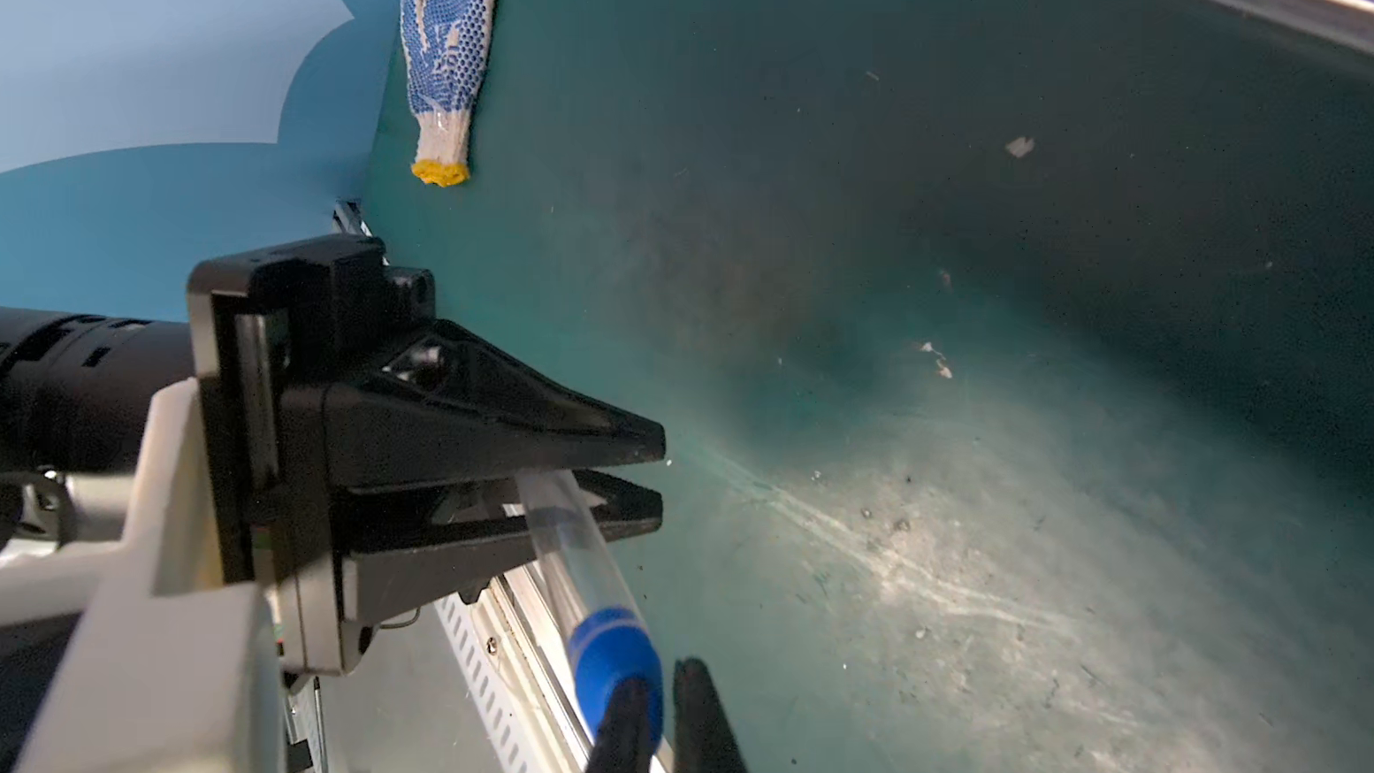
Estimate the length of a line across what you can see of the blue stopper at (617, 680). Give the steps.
Physical size ≈ 1.4 cm
Opposite edges: (575, 688), (661, 673)
Apparent size = √((661 − 575)² + (688 − 673)²) = 87 px
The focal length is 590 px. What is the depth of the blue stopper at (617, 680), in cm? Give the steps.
Depth = focal length × physical size / apparent size = 590 × 1.4 / 87 = 9.5 cm
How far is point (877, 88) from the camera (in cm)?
19.8
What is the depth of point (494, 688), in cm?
37.3
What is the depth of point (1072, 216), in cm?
15.9
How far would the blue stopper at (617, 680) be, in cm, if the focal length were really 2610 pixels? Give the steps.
Depth = focal length × physical size / apparent size = 2610 × 1.4 / 87 = 42.0 cm
